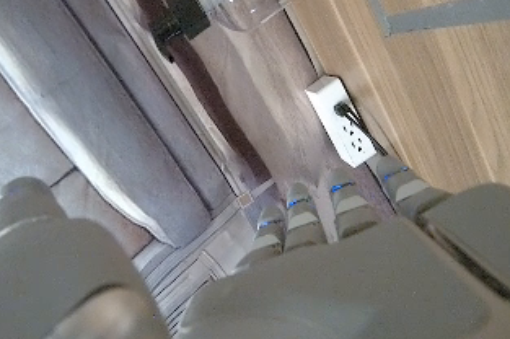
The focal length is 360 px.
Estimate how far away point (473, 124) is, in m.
0.316
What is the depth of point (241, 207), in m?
0.617
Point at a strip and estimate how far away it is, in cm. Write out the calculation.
Location: (342, 124)
Endpoints: (318, 78), (364, 160)
Apparent size = sqrt((364 - 318)^2 + (160 - 78)^2) = 94 px
Real size ≈ 14.8 cm
Distance from the camera = focal length * real size / apparent size = 360 * 14.8 / 94 = 56.7 cm
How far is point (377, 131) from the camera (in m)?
0.559
